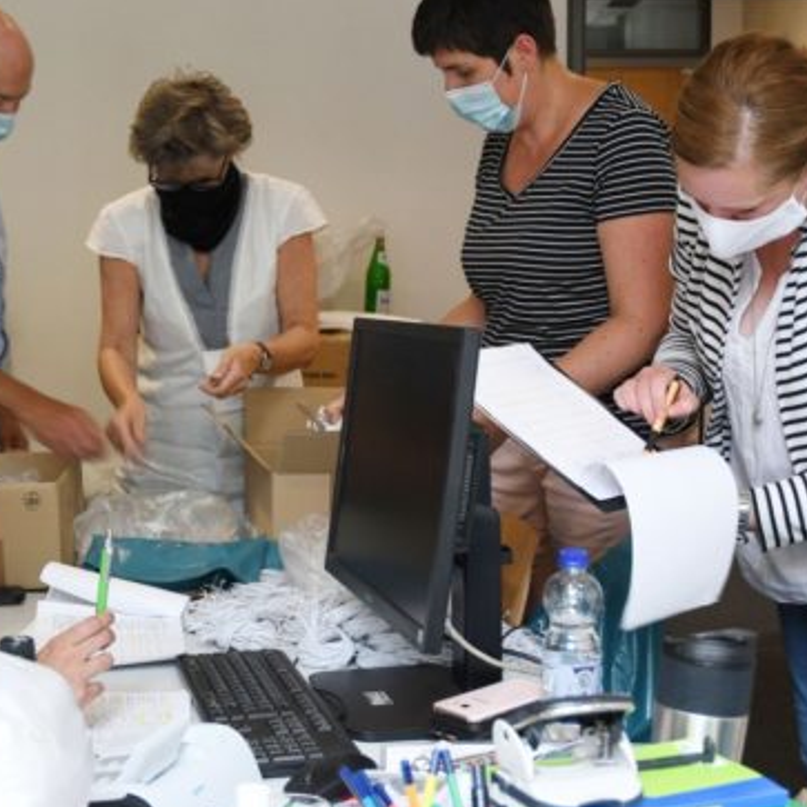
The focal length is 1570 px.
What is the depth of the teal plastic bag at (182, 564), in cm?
234.6
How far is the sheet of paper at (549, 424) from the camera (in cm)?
175.6
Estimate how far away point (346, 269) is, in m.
4.848
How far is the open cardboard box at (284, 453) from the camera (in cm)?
249.0
